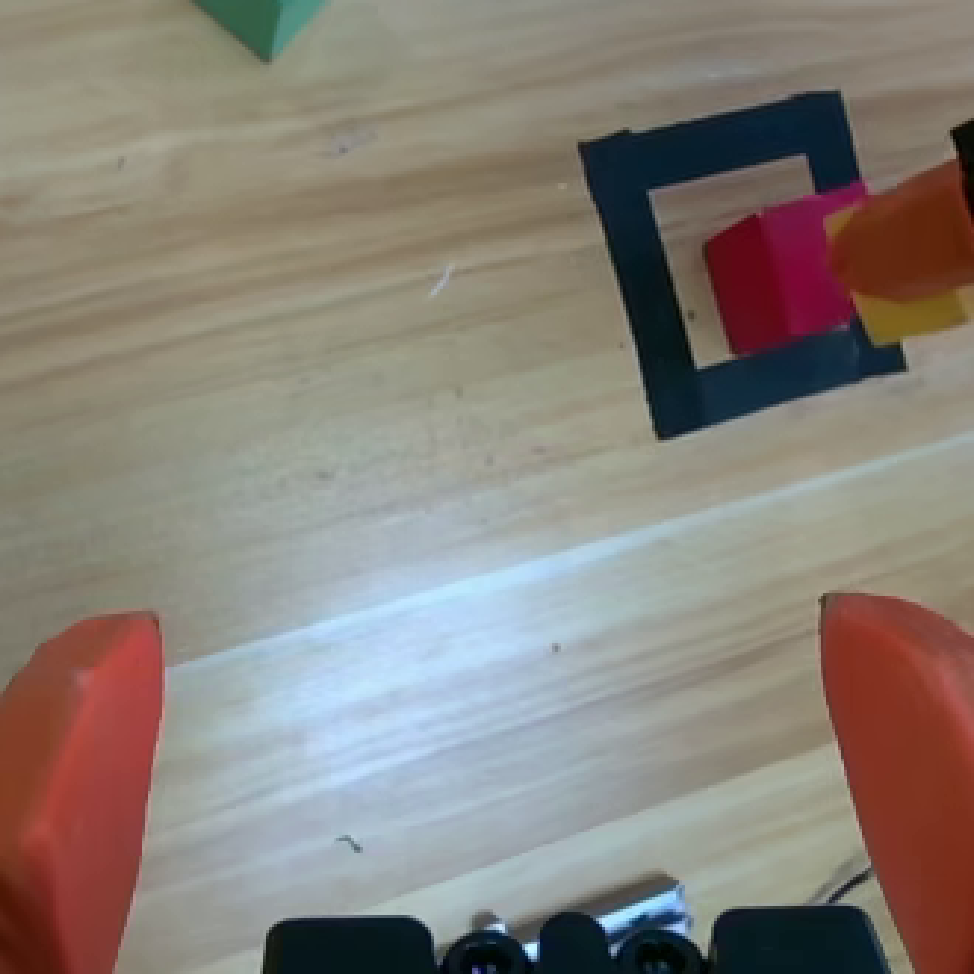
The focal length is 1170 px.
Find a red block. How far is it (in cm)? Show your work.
Position in the image: (774, 290)
Opposite edges: (779, 207), (815, 332)
Span in pixels = sqrt((815 - 779)^2 + (332 - 207)^2) = 130 px
True span: about 4.0 cm
Depth = focal length * true span / span in pixels = 1170 * 4.0 / 130 = 36.0 cm
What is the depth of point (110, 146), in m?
0.353
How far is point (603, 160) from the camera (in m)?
0.389
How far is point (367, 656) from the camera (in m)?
0.371
